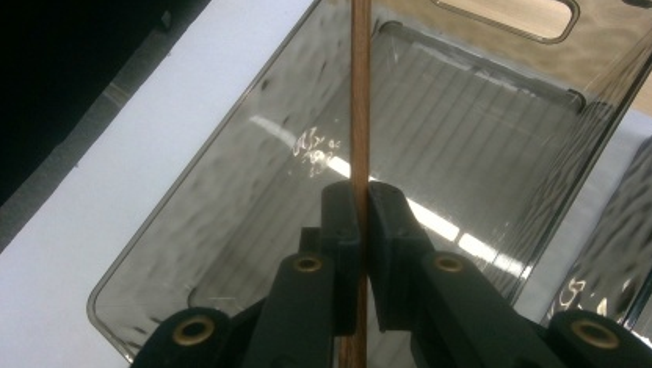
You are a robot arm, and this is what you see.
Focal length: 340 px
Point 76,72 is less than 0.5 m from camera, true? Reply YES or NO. NO
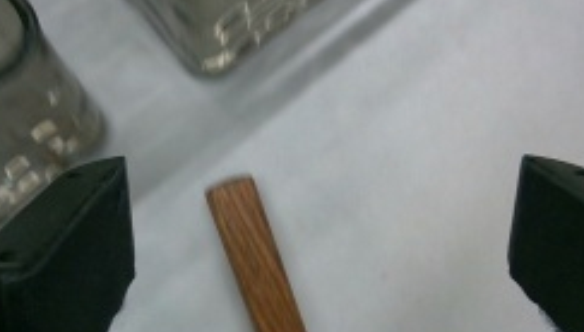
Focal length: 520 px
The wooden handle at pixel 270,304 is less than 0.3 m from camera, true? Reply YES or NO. YES
